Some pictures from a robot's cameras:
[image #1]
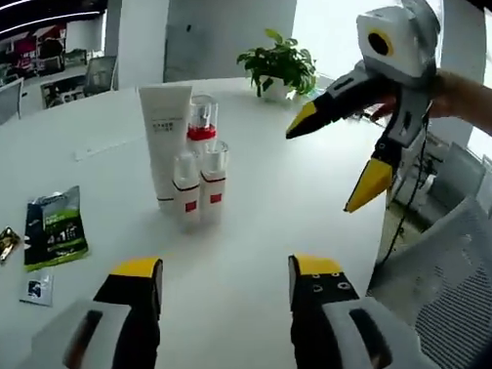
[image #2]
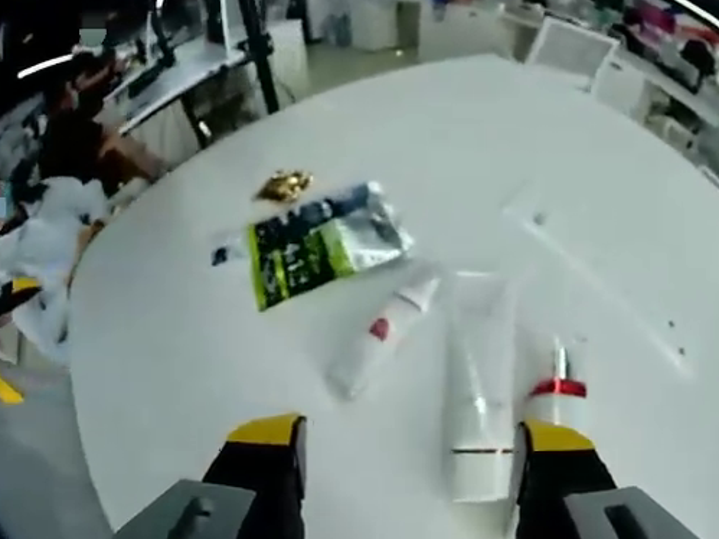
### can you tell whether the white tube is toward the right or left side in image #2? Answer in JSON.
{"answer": "right"}

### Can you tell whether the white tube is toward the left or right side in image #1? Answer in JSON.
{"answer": "left"}

